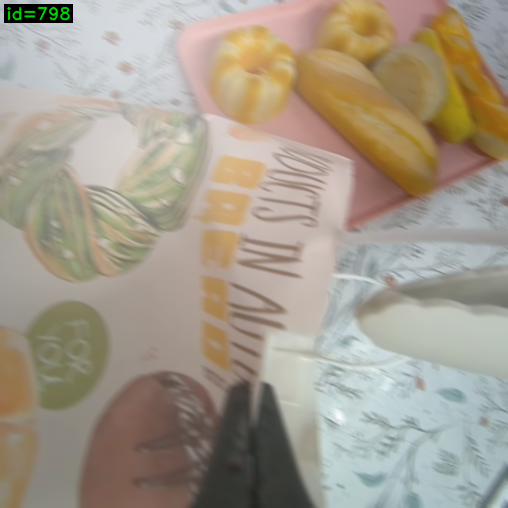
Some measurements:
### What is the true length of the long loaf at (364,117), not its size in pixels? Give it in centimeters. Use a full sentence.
The length of the long loaf at (364,117) is about 19.2 centimeters.

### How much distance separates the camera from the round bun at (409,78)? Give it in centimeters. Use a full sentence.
Looking through the camera, the round bun at (409,78) is about 33.1 centimeters away.

